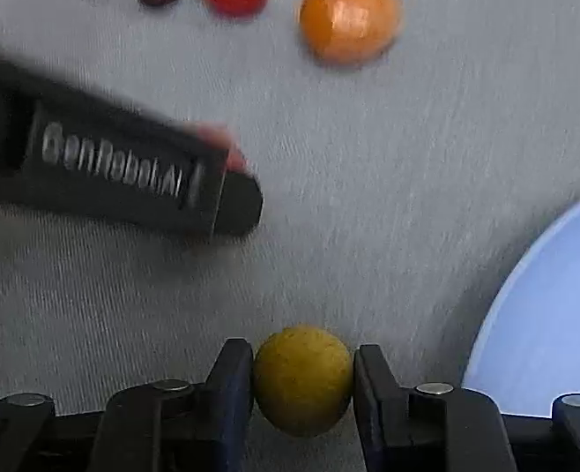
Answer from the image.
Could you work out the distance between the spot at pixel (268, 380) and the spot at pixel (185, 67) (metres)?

about 0.170 m

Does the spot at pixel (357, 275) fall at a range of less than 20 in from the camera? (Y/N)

Y

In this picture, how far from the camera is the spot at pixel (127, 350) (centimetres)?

about 19.9 cm

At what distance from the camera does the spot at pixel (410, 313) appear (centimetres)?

about 19.9 cm

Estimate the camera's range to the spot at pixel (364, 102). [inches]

about 9.8 in

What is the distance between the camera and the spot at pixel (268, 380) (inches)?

about 5.2 in

